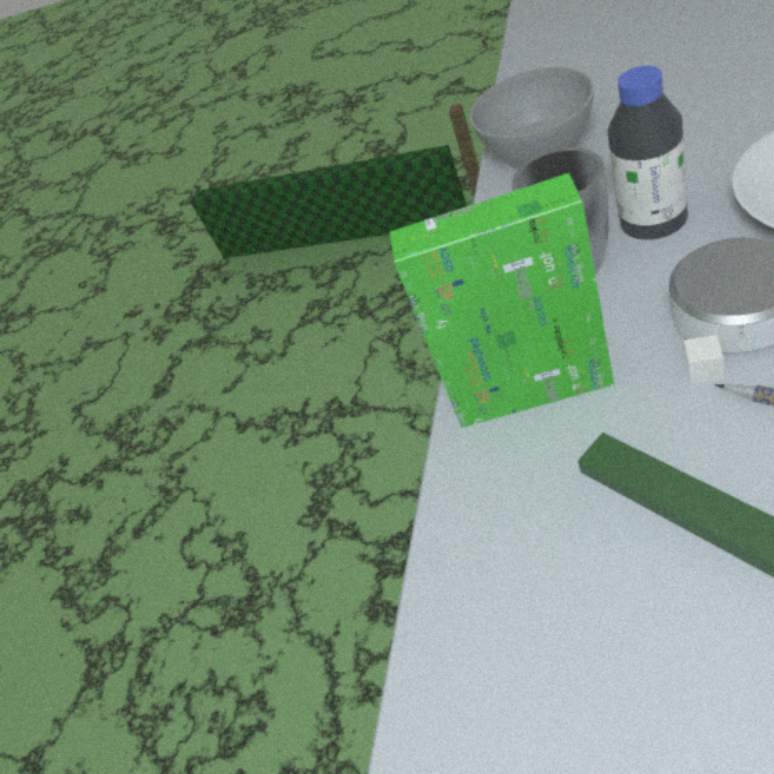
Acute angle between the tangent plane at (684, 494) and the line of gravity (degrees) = 90 deg
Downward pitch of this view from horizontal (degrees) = 44 deg
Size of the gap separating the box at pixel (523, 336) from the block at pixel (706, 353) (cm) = 4.8 cm
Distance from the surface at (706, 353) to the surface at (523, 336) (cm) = 12.1 cm
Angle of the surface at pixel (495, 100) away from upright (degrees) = 15 deg
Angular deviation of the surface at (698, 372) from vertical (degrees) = 0 deg
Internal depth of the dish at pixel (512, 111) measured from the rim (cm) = 4.4 cm
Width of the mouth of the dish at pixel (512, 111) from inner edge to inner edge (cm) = 10.9 cm
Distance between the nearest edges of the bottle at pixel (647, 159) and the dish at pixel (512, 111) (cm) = 8.1 cm
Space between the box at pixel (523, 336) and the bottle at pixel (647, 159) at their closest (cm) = 12.6 cm
